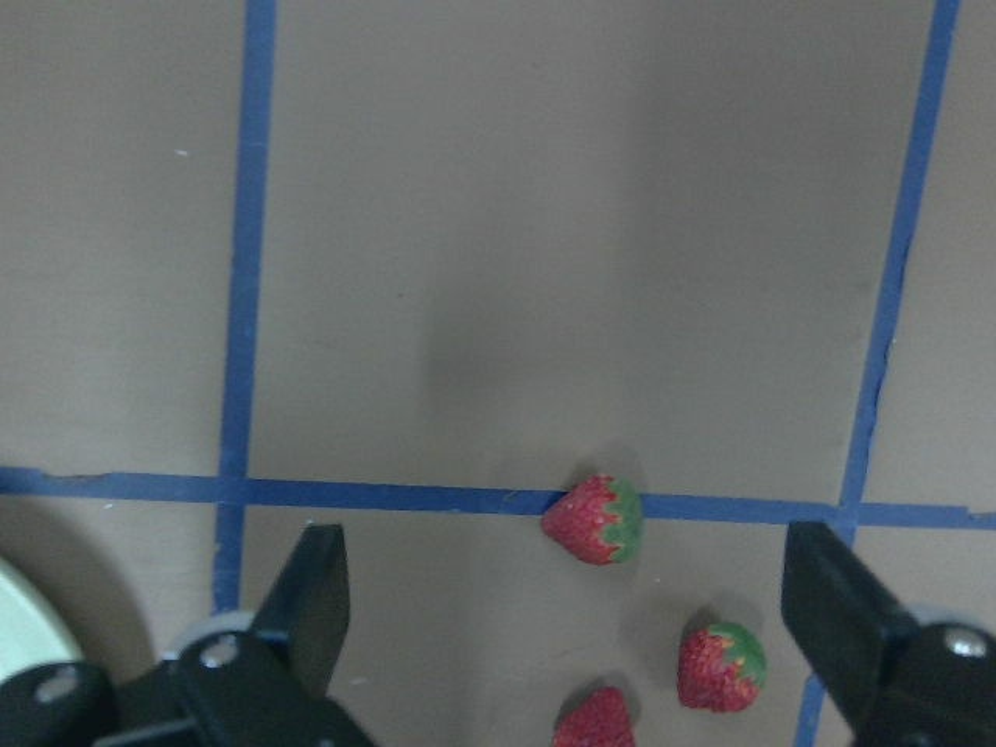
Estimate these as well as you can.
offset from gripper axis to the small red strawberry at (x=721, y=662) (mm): 64 right / 90 down
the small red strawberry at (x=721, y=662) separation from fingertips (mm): 146
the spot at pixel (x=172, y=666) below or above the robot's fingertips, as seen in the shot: below
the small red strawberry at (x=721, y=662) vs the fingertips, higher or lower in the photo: lower
